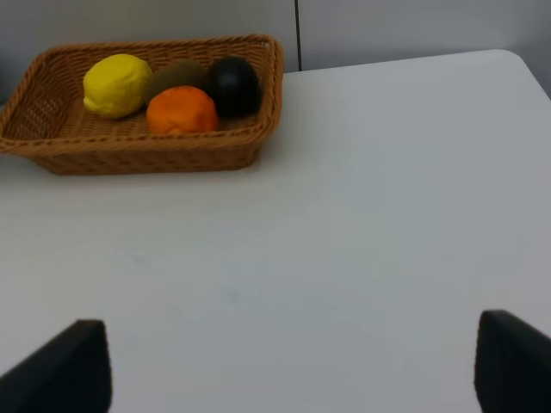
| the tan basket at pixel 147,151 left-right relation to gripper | Left. |
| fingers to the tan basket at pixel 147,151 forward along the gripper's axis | 15.1in. |
